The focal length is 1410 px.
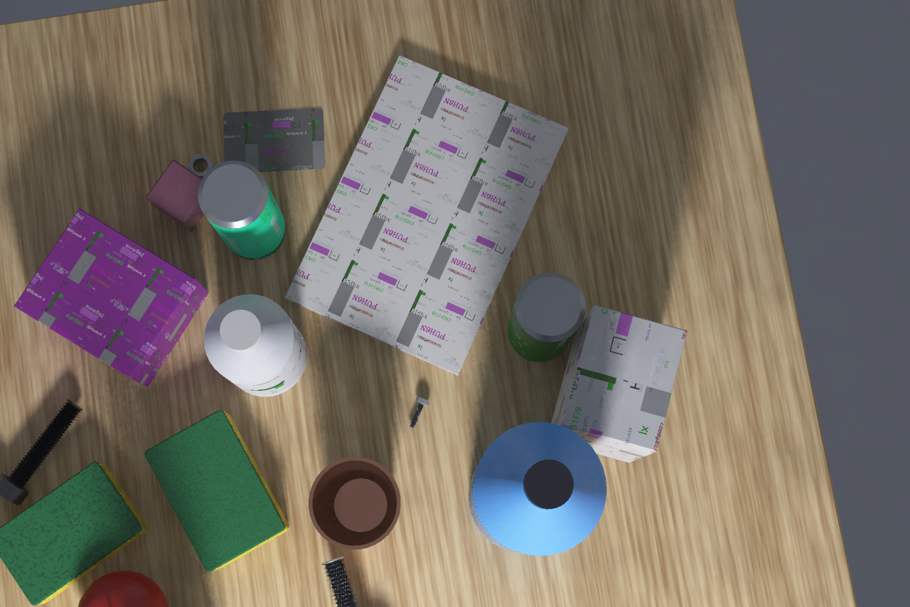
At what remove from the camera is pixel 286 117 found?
1213 mm

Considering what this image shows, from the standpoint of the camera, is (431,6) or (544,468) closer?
(544,468)

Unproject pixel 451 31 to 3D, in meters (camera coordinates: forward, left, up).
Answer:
(1.228, 0.003, 0.237)

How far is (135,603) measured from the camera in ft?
3.564

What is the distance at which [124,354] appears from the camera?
1.113 m

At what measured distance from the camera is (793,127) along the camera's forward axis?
80.27 inches

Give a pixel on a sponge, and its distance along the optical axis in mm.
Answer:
(69, 533), 1126 mm

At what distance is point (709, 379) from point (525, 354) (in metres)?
0.160

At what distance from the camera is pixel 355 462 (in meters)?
1.092

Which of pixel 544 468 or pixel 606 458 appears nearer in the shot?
pixel 544 468

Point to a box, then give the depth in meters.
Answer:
(112, 298), 1.120 meters

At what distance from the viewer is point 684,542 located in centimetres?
115.8

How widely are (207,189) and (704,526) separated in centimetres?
48.6

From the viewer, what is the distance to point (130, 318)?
1117 mm

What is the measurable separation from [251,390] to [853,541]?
1114 millimetres

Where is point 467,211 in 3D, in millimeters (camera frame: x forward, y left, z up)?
(1191, -11, 78)

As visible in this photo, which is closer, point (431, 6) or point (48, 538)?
point (48, 538)

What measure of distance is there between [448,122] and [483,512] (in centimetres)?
40.4

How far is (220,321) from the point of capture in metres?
1.061
